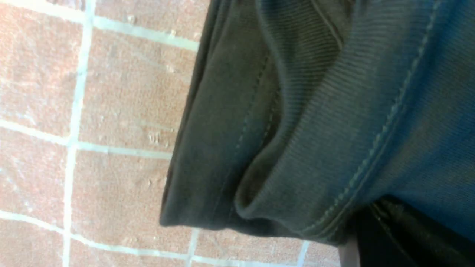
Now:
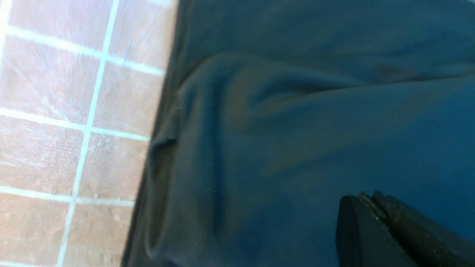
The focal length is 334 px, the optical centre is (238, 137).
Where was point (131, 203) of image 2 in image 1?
[195, 50]
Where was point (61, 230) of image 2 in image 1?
[76, 82]
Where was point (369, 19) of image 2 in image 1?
out of view
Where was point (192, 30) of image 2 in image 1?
out of view
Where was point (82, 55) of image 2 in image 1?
out of view
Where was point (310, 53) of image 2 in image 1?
out of view
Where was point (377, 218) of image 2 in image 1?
on the gripper
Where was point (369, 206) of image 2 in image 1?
on the gripper
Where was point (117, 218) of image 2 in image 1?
[170, 75]
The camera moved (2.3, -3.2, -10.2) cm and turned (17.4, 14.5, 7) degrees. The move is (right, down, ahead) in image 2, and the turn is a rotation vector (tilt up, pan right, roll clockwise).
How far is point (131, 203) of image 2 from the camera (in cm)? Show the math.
Same point in image 1: (195, 50)
Lens distortion: small
Without the rotation = (195, 50) rotated by (-17.4, -14.5, -7) degrees = (102, 163)
Parallax in y = 163 − 203 = -40 px
Pixels from centre = 163 − 137 = 26 px
Depth = (focal length × move down − pixels from centre × move ahead) / parallax = (334 × (-3.2) − 26 × (-10.2)) / (-40) = (-1068.8 − (-265.2)) / (-40) = -803.6 / (-40) = 20.1 cm
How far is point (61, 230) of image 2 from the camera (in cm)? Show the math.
Same point in image 1: (76, 82)
Lens distortion: small
Without the rotation = (76, 82) rotated by (-17.4, -14.5, -7) degrees = (-48, 214)
Parallax in x = -48 − 61 = -109 px
Pixels from centre = -48 − 238 = -286 px
Depth = (focal length × move right − pixels from centre × move ahead) / parallax = (334 × 2.3 − (-286) × (-10.2)) / (-109) = (768.2 − 2917.2) / (-109) = -2149 / (-109) = 19.7 cm
